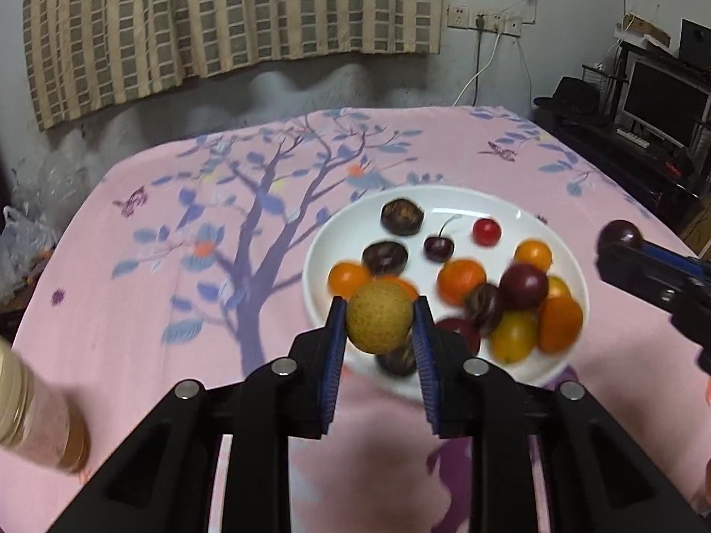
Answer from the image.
- Comparing closeness to the camera, which of these claims is accurate: the speckled tan-green fruit seen at <378, 316> is nearer or the cherry seen at <485, 229> is nearer?
(A) the cherry is nearer
(B) the speckled tan-green fruit is nearer
- B
- To push the speckled tan-green fruit seen at <378, 316> away from the cherry seen at <485, 229>, which side of the speckled tan-green fruit seen at <378, 316> does my hand go on, right or left, from the camera's view?
(A) right
(B) left
- A
- Counting pixel columns from the left edge, does the pink cloth seen at <164, 281> come after the middle column?
(A) no
(B) yes
- A
- If objects in the photo were listed from top to bottom, which of the cherry seen at <485, 229> or the speckled tan-green fruit seen at <378, 316> would come later?
(A) the cherry
(B) the speckled tan-green fruit
- B
